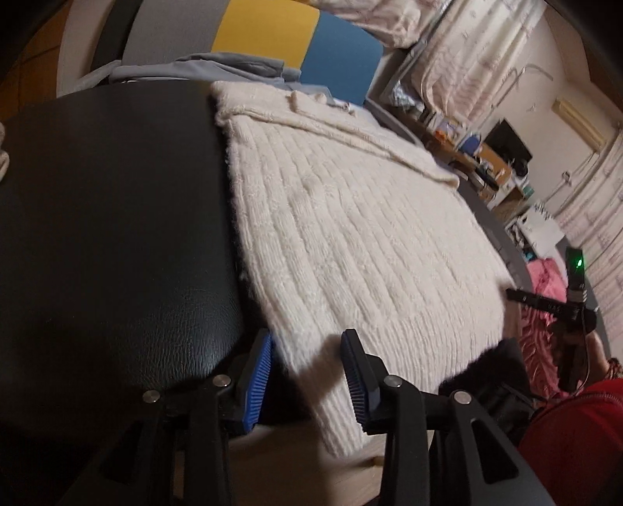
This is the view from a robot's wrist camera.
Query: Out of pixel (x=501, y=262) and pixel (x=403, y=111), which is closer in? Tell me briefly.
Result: Closer: pixel (x=501, y=262)
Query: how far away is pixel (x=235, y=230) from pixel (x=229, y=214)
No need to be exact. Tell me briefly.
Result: ~17 mm
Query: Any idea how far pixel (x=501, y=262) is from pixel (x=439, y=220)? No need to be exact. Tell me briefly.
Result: 183 mm or so.
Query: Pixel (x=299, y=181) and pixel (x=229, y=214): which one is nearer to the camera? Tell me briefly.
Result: Looks like pixel (x=229, y=214).
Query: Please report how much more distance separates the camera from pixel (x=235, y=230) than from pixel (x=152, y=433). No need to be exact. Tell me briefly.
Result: That's about 112 mm.
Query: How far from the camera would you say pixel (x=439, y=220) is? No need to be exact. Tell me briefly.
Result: 285 mm, roughly.
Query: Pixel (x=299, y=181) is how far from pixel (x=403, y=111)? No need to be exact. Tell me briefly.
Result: Somewhere around 1446 mm.
